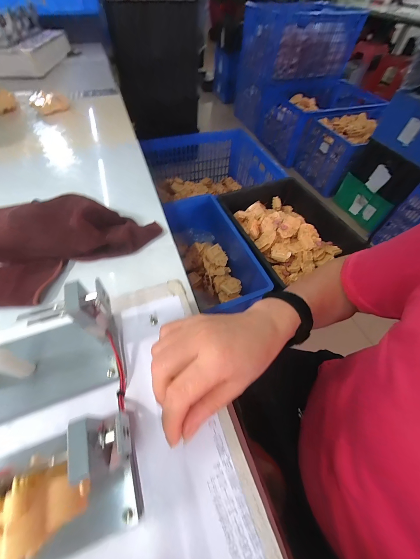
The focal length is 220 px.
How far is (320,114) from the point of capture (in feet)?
5.544

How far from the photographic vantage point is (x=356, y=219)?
1.597 m

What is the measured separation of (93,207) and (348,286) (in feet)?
1.285

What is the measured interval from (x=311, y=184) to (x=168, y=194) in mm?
1263

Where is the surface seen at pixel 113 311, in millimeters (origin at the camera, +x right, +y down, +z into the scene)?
(-107, 35, 243)

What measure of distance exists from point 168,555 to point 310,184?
220.2 cm

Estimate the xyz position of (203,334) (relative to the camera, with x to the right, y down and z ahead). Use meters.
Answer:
(-0.006, 0.047, 0.195)

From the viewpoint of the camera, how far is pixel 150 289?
0.863 ft

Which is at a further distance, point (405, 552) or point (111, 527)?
point (405, 552)

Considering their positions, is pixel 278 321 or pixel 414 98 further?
pixel 414 98

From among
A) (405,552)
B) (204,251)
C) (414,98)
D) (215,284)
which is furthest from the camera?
(414,98)

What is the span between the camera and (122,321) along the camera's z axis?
0.782 ft

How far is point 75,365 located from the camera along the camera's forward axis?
20.9 centimetres

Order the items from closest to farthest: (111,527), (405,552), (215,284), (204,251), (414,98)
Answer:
1. (111,527)
2. (405,552)
3. (215,284)
4. (204,251)
5. (414,98)

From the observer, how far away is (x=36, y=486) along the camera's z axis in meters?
0.115

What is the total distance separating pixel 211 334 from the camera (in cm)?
19.3

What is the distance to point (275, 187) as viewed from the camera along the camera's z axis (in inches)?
40.70

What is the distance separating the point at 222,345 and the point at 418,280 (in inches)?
7.21

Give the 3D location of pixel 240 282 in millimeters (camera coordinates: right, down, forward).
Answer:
(122, 10, 910)

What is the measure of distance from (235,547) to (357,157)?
76.93 inches

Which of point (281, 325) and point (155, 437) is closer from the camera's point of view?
point (155, 437)

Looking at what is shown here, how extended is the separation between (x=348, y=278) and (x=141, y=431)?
0.920 ft

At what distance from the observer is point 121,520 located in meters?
0.154
